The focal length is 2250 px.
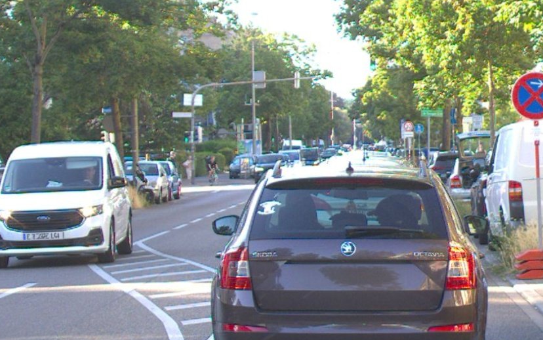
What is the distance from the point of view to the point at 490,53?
4977 cm

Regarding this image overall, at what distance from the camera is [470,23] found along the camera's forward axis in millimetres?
46782

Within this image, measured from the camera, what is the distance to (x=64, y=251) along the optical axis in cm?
3288

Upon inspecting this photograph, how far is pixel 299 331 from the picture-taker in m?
13.2

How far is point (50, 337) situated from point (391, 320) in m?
6.55

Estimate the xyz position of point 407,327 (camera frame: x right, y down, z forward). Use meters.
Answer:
(0.79, 0.91, 13.06)

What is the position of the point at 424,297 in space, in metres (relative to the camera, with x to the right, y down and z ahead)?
(0.90, 0.75, 13.22)

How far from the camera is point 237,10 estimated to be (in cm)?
6881

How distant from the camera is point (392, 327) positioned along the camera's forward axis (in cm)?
1309

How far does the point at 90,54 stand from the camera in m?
57.2

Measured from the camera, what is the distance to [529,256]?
28.4 meters

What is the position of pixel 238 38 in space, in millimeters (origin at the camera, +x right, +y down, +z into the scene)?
(-1066, -4235, 73149)

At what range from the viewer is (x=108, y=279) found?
2830cm

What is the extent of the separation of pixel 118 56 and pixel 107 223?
24826 millimetres
